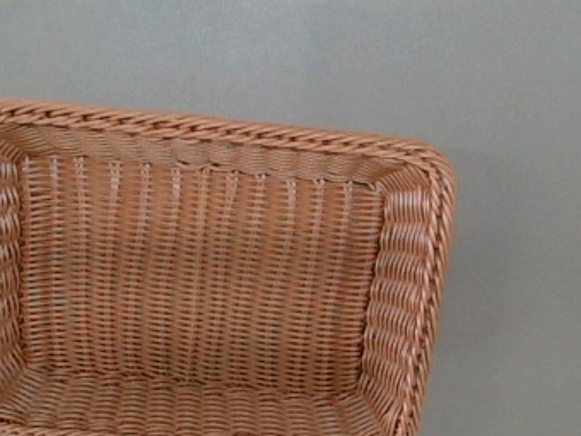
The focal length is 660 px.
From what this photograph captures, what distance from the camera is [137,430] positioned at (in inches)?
18.70

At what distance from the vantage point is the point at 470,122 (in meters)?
0.514

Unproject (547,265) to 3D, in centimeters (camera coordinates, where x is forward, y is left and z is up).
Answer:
(53.7, -20.0, -3.9)

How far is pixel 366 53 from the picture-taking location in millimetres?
500

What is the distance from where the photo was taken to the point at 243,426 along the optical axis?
19.51 inches

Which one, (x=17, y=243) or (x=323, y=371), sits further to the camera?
(x=323, y=371)

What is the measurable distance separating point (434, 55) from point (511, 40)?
0.056 m

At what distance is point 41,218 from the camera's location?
0.492m

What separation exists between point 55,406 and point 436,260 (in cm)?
30.2

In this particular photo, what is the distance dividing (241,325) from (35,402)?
6.72 inches

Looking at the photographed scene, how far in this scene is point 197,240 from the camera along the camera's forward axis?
504mm

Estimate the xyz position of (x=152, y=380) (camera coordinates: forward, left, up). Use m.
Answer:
(0.519, 0.111, -0.131)

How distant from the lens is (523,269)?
536 mm

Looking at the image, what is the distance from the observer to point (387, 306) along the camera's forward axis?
504 millimetres

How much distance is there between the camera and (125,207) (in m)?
0.496

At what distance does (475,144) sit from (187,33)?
230 mm

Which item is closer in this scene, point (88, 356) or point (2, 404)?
point (2, 404)

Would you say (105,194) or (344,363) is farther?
(344,363)

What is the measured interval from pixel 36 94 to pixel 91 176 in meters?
0.072

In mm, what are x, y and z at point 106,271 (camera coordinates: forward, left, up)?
(503, 143, -41)
